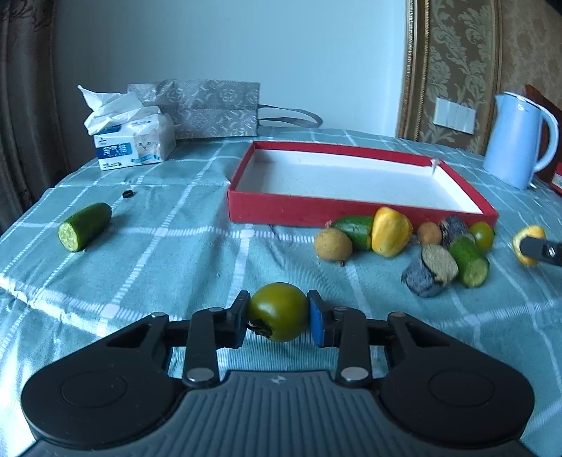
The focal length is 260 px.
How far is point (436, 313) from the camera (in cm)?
16.6
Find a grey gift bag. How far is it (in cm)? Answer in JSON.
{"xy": [207, 109], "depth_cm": 47.9}
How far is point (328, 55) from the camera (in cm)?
64.2
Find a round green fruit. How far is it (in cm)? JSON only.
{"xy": [279, 311], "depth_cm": 12.6}
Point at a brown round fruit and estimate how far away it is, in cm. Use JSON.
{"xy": [332, 244], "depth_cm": 20.3}
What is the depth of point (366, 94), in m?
0.703
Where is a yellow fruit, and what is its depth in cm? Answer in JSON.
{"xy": [390, 232], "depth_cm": 20.1}
